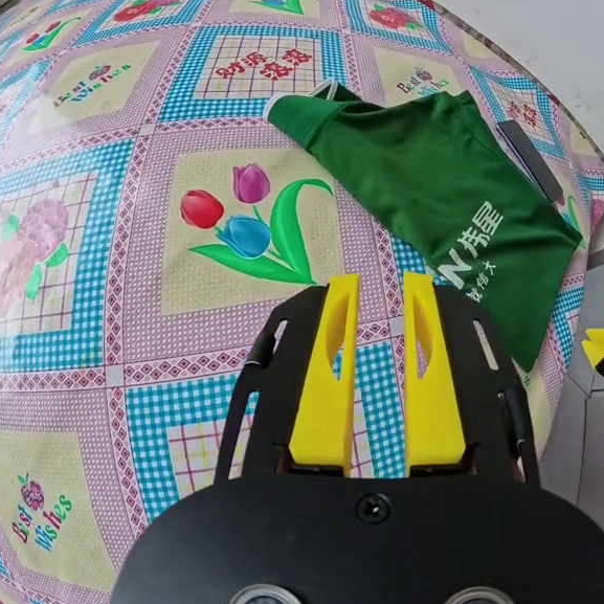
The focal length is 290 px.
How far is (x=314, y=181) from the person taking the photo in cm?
30.4

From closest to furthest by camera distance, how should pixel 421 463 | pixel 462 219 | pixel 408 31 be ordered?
pixel 421 463 < pixel 462 219 < pixel 408 31

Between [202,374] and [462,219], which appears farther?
[462,219]

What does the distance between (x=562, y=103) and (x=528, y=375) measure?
649 mm

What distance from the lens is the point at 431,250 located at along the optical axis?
11.63 inches

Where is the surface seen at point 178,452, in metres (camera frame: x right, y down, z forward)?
(-0.120, 0.135, 0.246)

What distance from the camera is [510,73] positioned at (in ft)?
1.37

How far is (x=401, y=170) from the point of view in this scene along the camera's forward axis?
30.0 centimetres

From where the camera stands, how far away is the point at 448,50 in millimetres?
410

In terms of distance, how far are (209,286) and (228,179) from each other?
11.1cm

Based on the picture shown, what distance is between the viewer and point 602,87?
0.26 m

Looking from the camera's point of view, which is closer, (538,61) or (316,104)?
(316,104)

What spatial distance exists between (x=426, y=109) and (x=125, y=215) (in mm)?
393

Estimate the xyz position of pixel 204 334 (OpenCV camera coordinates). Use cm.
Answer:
(-9.0, 2.9, 26.7)

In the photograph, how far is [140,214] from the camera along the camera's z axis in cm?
27.8

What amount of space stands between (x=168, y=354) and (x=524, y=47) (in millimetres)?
824

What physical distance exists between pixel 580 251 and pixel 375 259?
0.42 m

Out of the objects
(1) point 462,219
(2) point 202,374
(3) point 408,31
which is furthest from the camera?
(3) point 408,31

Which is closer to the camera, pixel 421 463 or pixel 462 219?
pixel 421 463

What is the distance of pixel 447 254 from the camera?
0.30 metres

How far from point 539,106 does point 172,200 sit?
76.2cm

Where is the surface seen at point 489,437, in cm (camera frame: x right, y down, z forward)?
(4.4, 3.5, 5.8)

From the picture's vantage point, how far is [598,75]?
25.2 cm
